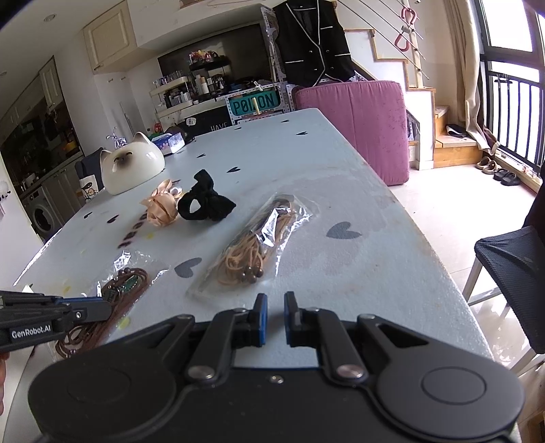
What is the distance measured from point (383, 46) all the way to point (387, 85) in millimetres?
385

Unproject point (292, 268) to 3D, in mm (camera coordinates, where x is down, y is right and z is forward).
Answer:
(26, 12, 206)

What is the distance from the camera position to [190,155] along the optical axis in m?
0.647

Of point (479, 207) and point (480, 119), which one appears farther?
point (480, 119)

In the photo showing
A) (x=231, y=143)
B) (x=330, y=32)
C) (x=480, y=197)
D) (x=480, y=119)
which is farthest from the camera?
(x=480, y=119)

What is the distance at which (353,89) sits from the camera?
1.395 meters

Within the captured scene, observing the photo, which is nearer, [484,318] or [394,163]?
[484,318]

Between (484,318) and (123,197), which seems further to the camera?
(484,318)

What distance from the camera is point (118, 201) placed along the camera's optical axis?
0.501 m

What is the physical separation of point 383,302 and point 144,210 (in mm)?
399

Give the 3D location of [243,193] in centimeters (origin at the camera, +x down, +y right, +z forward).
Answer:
(-6.0, -4.9, 34.8)

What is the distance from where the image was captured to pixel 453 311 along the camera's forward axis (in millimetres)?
133

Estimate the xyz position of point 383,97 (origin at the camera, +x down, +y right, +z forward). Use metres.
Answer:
(-0.918, 0.696, 1.393)

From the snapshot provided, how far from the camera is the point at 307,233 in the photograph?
241mm

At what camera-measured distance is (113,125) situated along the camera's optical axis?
169.1 cm

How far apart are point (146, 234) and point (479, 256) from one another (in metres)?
0.786

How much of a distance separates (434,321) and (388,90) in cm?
171.4

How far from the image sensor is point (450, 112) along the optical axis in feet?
6.264

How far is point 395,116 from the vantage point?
57.04 inches

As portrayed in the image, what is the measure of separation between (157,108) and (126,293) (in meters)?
2.043

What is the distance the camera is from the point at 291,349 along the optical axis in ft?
0.477

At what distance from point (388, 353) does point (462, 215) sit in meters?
1.711

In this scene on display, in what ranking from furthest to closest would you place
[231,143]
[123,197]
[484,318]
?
1. [484,318]
2. [231,143]
3. [123,197]
